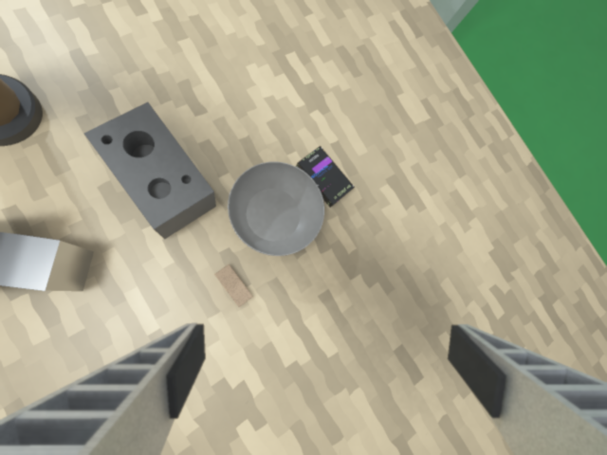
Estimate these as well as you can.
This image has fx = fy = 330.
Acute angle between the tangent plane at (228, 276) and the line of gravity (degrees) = 90
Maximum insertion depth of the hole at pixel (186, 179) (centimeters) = 1.3
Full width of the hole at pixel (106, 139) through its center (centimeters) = 1.2
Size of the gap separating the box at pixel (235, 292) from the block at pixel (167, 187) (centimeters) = 7.6
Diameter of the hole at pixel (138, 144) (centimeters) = 3.4
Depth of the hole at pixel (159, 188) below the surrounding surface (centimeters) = 1.7
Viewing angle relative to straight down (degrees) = 17
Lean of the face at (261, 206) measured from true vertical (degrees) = 90
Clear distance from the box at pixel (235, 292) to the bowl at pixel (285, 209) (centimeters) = 3.6
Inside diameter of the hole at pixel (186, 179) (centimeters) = 1.1
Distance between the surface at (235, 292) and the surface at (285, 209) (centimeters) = 13.6
